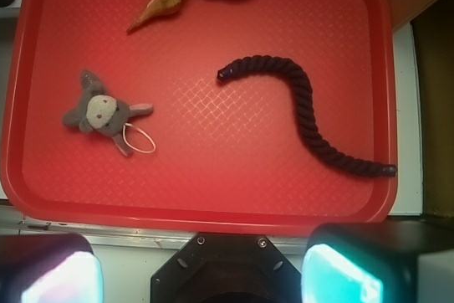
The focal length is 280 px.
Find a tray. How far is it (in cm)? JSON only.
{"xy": [199, 206], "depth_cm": 28.4}
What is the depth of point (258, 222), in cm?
27.2
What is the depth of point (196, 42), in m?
0.299
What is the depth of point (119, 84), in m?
0.297
